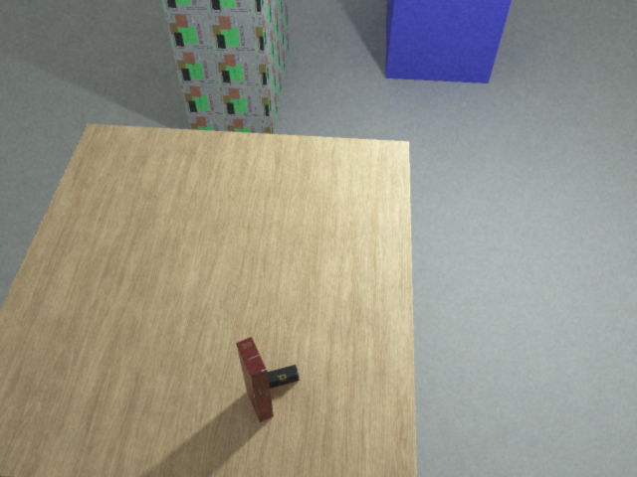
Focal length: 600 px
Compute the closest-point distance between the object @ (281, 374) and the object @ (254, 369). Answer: 0.006 metres
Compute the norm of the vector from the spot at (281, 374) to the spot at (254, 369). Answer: 0.158 metres
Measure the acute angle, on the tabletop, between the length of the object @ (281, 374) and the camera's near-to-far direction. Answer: 73°
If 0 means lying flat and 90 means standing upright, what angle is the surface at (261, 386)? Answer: 90°
